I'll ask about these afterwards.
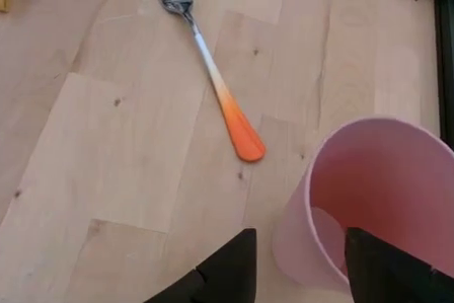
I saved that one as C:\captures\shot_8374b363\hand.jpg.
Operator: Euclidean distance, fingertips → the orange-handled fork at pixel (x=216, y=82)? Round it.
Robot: 18cm.
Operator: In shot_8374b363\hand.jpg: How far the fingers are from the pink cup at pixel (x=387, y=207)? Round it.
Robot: 9cm.
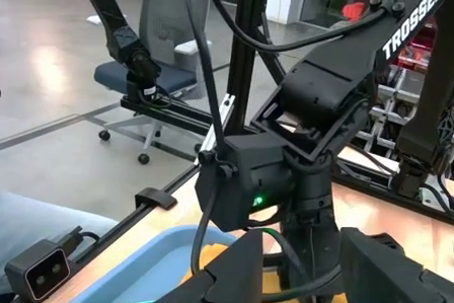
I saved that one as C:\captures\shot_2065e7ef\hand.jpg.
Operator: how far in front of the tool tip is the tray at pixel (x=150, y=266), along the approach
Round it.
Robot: 24cm.
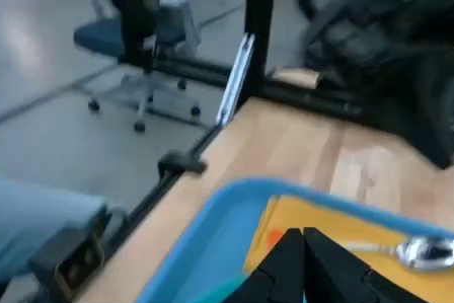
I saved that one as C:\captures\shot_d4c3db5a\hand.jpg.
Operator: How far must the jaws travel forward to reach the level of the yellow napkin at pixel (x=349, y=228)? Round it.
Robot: 23cm.
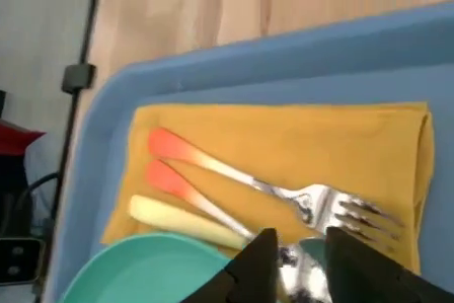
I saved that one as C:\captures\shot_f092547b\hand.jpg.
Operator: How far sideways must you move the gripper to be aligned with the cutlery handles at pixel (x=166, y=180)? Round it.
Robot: Left by 9cm.
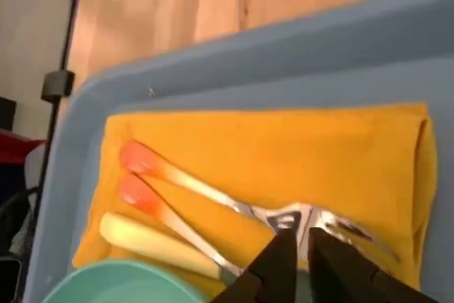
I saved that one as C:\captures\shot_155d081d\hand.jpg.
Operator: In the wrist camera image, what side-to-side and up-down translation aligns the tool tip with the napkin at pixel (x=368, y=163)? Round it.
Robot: Right by 3cm, up by 2cm.
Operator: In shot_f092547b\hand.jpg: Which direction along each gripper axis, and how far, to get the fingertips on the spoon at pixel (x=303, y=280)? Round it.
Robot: Right by 1cm, down by 5cm, forward by 4cm.
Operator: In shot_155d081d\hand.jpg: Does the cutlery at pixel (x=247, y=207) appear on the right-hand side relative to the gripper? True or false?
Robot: False.
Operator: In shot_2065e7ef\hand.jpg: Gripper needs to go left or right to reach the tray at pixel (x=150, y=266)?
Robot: Left.
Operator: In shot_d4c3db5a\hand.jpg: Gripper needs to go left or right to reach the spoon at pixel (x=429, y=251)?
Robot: Right.
